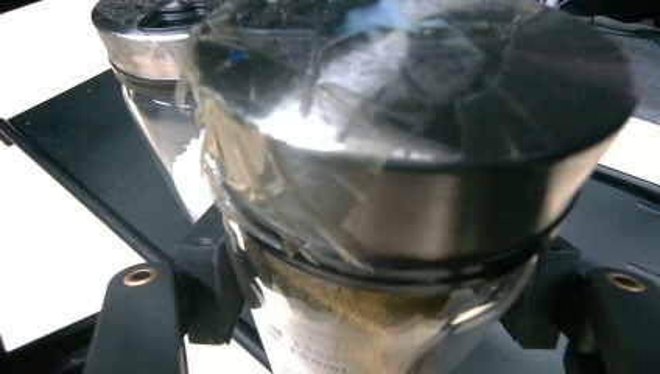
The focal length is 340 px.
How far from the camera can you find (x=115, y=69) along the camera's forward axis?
0.489 feet

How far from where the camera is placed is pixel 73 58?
0.357 metres

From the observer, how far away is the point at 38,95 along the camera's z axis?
317 millimetres

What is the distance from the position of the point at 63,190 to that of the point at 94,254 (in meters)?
0.068

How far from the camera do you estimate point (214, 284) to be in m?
0.073

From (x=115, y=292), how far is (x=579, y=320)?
0.090 meters

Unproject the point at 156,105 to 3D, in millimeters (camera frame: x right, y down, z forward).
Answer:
(-78, -37, 152)

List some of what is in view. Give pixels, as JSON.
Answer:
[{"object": "brown-filled jar", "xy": [403, 203]}]

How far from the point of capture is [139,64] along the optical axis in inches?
5.52

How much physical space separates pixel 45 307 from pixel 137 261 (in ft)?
0.168

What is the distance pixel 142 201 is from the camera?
0.218 m

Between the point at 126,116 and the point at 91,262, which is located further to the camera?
the point at 126,116

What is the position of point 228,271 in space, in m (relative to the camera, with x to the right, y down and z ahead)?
(-0.023, 0.019, 0.077)

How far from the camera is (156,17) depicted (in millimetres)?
142

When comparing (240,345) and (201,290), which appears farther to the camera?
(240,345)

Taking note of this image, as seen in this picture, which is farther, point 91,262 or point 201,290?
point 91,262

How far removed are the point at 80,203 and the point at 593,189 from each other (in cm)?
36.1

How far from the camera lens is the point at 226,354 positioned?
178mm
